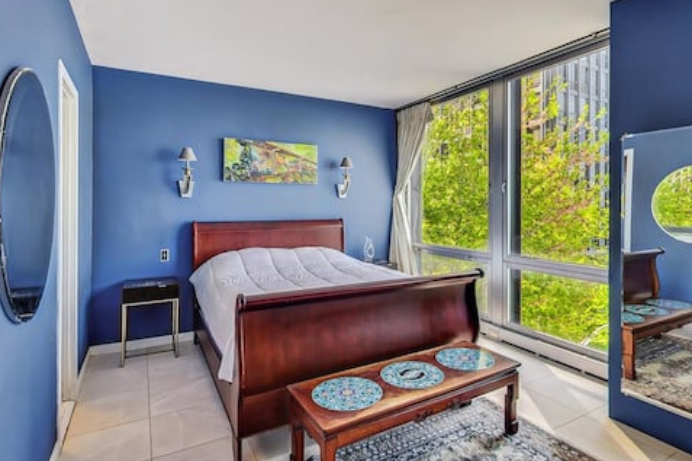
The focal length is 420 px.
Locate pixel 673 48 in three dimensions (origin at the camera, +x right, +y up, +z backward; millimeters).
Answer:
(1788, 992, -2122)

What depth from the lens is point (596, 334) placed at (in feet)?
10.6

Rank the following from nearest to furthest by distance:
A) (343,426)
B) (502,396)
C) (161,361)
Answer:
(343,426) → (502,396) → (161,361)

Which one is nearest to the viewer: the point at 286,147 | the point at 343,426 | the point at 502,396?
the point at 343,426

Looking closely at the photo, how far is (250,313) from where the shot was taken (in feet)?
7.39

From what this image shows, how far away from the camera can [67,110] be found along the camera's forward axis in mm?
2956

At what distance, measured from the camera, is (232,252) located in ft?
13.3

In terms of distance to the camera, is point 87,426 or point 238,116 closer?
point 87,426

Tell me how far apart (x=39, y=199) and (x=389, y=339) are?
6.31 feet

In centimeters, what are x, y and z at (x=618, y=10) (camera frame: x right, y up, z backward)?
(165, 133, -236)

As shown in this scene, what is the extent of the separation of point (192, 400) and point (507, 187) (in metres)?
3.07

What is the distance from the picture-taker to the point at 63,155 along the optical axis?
2.86 metres

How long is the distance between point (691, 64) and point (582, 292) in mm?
1861

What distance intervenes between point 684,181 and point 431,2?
5.84ft

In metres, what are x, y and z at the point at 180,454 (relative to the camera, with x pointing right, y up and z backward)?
(-0.87, -1.18, -2.40)

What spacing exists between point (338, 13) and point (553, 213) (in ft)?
7.80

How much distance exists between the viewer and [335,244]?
15.9ft

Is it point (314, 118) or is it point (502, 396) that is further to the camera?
point (314, 118)

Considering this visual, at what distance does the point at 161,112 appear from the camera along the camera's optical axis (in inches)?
160

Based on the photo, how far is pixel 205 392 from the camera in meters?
3.13

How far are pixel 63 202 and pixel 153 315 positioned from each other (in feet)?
5.18

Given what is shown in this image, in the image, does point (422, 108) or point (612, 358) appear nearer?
point (612, 358)

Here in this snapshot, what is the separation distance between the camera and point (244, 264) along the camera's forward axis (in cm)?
389
